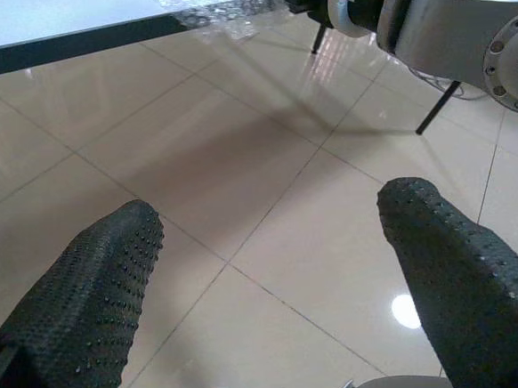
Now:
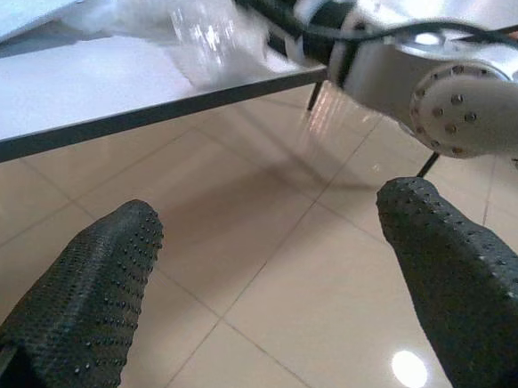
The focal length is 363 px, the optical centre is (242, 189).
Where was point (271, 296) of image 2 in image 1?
[276, 241]
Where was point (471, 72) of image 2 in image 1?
out of view
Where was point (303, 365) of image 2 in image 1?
[308, 305]
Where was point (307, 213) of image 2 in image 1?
[312, 159]
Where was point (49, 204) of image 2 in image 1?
[51, 155]
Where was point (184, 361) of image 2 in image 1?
[193, 303]
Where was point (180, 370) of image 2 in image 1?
[189, 311]
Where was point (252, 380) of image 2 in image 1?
[258, 319]
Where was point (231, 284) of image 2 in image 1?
[237, 230]
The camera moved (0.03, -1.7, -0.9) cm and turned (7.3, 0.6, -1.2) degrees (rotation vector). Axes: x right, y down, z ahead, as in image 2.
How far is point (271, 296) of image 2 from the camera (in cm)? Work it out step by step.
In image 1: (276, 241)
Lens distortion: small
Without the rotation = (276, 241) rotated by (-7.3, -0.6, 1.2) degrees = (271, 290)
Shift in y = 290 - 296 = -6 px, too small to triangulate
Depth by eye: about 90.5 cm
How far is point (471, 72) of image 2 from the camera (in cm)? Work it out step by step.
In image 1: out of view, so can't triangulate
Depth by eye: about 17.3 cm
